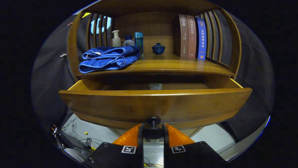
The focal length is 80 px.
What's the camera depth reading for point x=148, y=69?
1. 5.3 inches
2. 3.7 inches
3. 2.6 inches
4. 7.5 inches
Answer:
4
Check which of point x=95, y=66 and point x=170, y=29 is farther from the camera.
1. point x=170, y=29
2. point x=95, y=66
Answer:
1
Find the distance between the countertop seen at x=167, y=64 and the camera.
1. 4.1 inches
2. 0.9 inches
3. 8.9 inches
4. 1.9 inches
Answer:
3
Guess how far point x=162, y=106 is from the lens.
1. 19.4 inches
2. 4.6 inches
3. 2.2 inches
4. 9.4 inches
Answer:
2
between point x=98, y=47 and point x=99, y=72 which is further from camera
1. point x=98, y=47
2. point x=99, y=72
Answer:
1
